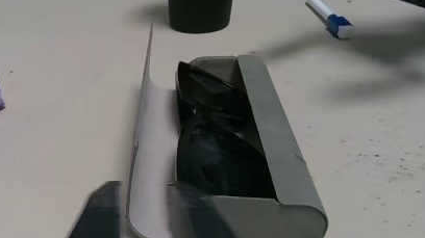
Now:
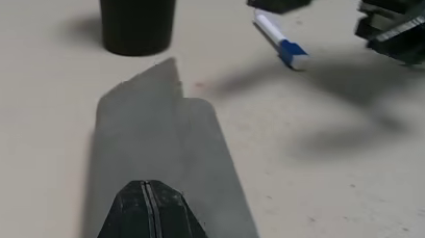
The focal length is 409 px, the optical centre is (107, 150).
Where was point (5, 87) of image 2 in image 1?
[92, 58]
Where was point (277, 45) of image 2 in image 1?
[326, 19]
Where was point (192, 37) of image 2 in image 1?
[248, 17]
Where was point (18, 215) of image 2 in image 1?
[113, 139]
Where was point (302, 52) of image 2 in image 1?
[347, 23]
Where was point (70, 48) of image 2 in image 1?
[142, 29]
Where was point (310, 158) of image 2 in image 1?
[347, 102]
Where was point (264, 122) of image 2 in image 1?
[308, 77]
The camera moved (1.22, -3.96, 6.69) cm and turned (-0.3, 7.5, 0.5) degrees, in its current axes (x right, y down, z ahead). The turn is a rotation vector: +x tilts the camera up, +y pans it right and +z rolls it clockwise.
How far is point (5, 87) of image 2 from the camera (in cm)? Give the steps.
In image 1: (92, 58)
Lens distortion: small
Without the rotation = (92, 58) rotated by (0.3, -7.5, -0.5) degrees = (37, 55)
Disparity in x = 37 - 5 = 32 px
Pixels from centre = 37 - 107 = -70 px
Depth = (focal length * move right - pixels from centre * move ahead) / disparity = (409 * 1.22 - (-70) * 6.69) / 32 = (498.98 - (-468.3)) / 32 = 967.28 / 32 = 30.2 cm
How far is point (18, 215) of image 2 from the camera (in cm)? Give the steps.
In image 1: (113, 139)
Lens distortion: small
Without the rotation = (113, 139) rotated by (0.3, -7.5, -0.5) degrees = (59, 137)
Disparity in y = 137 - 215 = -78 px
Pixels from centre = 137 - 150 = -13 px
Depth = (focal length * move down - pixels from centre * move ahead) / disparity = (409 * (-3.96) - (-13) * 6.69) / (-78) = (-1619.64 - (-86.97)) / (-78) = -1532.67 / (-78) = 19.6 cm
